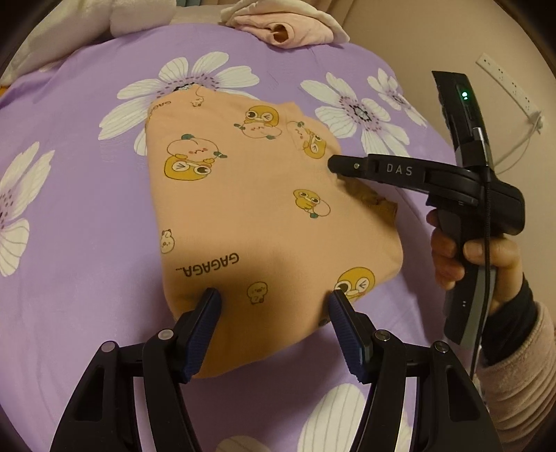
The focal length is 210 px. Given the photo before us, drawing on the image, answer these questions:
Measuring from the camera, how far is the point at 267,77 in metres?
0.29

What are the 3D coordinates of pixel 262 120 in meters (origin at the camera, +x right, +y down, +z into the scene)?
(-0.014, -0.115, 0.188)

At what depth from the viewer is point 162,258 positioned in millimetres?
108

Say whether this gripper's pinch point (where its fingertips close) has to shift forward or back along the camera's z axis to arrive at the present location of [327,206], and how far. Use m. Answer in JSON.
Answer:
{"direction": "forward", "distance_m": 0.028}

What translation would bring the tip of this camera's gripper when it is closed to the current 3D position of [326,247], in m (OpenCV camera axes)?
(0.031, -0.029, 0.002)

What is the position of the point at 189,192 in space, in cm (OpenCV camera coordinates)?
(-5.4, -2.8, 12.3)

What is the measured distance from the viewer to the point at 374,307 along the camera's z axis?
6.19 inches

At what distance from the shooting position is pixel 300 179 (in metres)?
0.16

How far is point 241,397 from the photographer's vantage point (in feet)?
0.34

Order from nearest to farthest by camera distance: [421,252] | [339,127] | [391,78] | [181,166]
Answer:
[181,166] → [421,252] → [339,127] → [391,78]

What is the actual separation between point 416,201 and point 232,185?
0.803ft

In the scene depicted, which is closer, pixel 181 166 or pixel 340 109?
pixel 181 166

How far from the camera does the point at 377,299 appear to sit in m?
0.16

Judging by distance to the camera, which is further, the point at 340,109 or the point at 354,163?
the point at 340,109

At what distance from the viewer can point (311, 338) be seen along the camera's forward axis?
0.13m

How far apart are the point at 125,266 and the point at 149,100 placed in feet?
0.78

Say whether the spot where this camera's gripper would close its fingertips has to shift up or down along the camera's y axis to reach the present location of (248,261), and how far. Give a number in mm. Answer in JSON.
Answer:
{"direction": "up", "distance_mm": 22}

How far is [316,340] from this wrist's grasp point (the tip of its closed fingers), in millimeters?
45

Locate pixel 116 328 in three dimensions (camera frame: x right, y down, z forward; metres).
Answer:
(-0.102, 0.057, 0.099)

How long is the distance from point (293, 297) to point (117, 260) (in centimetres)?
12.1

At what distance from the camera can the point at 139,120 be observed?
0.19m

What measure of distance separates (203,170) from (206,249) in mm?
57

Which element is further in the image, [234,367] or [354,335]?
[234,367]

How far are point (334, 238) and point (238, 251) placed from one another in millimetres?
65

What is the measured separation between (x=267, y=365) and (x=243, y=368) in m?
0.02

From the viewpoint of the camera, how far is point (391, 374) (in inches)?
2.06

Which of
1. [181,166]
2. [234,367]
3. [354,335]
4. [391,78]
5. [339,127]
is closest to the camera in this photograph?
[354,335]
